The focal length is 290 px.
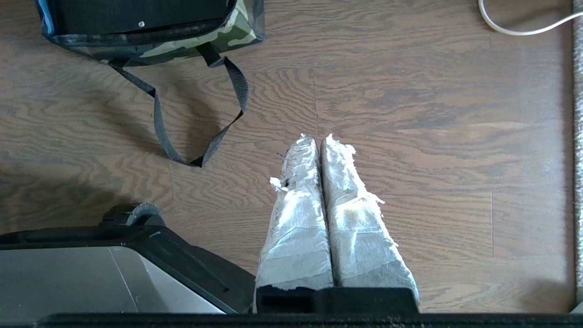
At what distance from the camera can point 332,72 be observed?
1.824ft

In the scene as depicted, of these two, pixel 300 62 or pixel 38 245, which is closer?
pixel 38 245

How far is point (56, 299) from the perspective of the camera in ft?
1.192

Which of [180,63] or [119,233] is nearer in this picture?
[119,233]

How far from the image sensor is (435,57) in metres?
0.539

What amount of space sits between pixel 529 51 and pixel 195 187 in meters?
0.680

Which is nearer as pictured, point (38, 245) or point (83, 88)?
point (38, 245)

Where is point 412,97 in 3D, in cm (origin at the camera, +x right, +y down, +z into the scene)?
(22.5, -13.2, 54.8)

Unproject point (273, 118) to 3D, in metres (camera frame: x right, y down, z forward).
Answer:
(-0.037, -0.096, 0.572)

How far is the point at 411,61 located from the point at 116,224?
59.3cm

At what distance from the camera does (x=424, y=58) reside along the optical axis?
1.773 ft

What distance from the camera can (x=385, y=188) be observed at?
0.566 metres

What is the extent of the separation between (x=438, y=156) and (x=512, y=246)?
0.231 metres

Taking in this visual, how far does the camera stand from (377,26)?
54.3cm

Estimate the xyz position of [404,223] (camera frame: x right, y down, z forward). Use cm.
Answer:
(21.8, 11.0, 57.0)

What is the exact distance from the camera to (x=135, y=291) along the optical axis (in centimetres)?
35.0

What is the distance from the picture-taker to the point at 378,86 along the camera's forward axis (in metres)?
0.551

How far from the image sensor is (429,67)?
0.541 meters

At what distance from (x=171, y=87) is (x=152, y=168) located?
169 mm

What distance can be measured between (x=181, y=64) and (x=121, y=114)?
0.162 m

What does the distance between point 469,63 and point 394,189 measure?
0.889ft
